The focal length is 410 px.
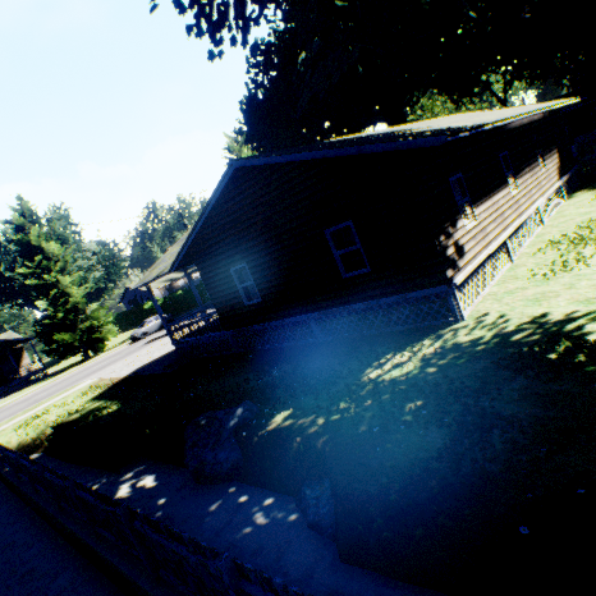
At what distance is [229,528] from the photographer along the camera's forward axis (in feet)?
26.0

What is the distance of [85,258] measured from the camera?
55.7 metres

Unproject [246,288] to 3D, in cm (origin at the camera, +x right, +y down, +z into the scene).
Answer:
(-247, -44, 1896)

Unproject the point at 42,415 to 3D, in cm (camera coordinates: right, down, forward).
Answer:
(-1456, 666, 2219)

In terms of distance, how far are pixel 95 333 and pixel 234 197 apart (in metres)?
35.2

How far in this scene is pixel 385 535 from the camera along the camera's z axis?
16.6ft

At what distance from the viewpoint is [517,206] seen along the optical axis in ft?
52.6

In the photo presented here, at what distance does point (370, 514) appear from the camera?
5.96 meters

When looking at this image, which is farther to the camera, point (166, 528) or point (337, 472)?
point (337, 472)

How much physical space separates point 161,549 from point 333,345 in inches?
353

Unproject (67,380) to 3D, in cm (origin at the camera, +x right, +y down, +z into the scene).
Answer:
(-1952, 696, 3307)

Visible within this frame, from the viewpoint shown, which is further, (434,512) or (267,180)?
(267,180)

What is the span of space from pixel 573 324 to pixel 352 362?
198 inches

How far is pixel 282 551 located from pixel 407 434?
2.91m

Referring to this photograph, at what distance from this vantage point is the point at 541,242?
15809mm

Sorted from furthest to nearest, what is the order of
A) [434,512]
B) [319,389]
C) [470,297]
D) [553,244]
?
[553,244], [470,297], [319,389], [434,512]

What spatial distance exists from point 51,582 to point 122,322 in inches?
2593

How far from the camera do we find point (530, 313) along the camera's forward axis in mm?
9925

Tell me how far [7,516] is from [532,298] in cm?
1728

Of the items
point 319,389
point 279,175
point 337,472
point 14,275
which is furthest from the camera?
point 14,275

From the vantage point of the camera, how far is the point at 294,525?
7.35 meters

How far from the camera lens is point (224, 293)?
16930 mm

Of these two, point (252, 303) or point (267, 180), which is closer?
point (267, 180)
